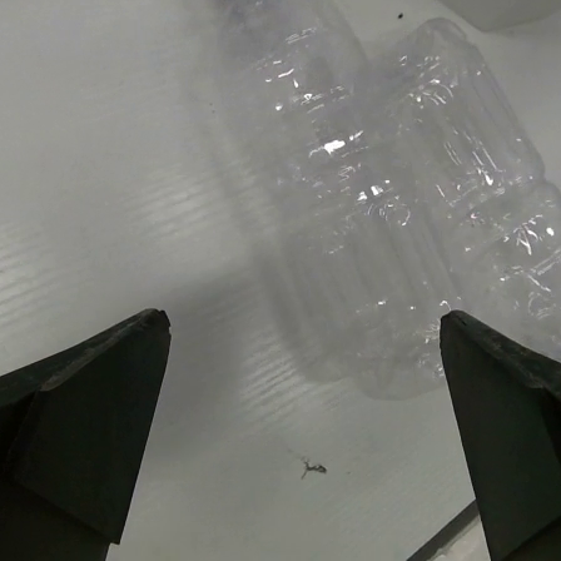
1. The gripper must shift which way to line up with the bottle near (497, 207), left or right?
Right.
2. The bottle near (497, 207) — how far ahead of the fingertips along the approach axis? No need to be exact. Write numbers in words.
Twelve centimetres.
